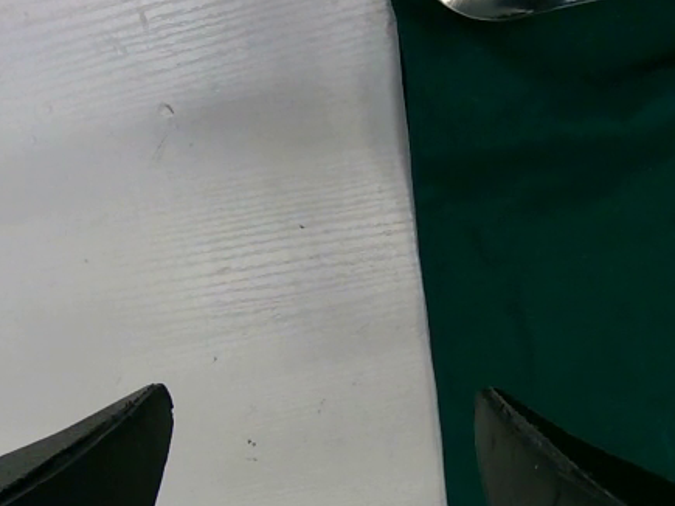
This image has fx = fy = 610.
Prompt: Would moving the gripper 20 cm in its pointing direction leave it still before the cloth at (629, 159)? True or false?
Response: False.

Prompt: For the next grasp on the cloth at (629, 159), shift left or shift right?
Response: Right.

